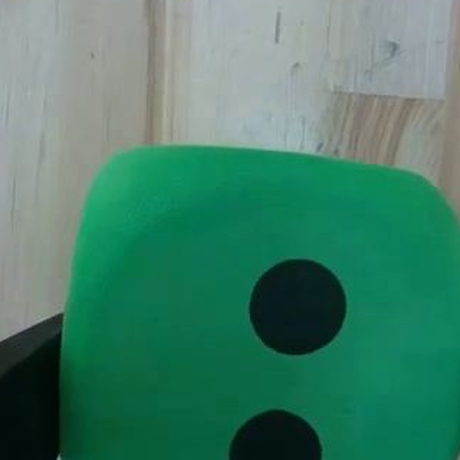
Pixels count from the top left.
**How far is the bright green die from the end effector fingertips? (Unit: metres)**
approximately 0.030 metres

